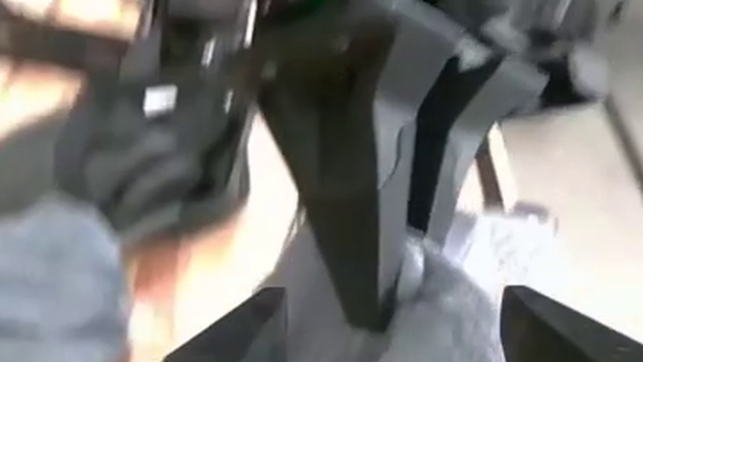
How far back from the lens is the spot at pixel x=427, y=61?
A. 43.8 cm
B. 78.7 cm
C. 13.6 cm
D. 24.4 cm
C.
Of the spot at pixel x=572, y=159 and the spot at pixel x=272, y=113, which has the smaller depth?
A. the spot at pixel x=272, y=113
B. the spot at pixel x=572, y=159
A.
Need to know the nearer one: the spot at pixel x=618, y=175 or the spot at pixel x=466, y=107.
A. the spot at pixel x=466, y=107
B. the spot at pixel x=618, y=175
A.
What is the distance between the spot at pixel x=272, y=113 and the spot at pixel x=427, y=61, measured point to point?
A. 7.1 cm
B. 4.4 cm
B.
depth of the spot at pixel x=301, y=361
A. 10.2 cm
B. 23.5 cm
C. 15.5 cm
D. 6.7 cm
C.
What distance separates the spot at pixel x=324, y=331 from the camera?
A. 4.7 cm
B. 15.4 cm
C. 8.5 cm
B.
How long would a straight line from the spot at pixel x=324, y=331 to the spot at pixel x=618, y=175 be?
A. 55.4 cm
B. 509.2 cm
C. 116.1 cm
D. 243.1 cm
D.
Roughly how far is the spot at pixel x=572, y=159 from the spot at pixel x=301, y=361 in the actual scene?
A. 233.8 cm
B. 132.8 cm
A.
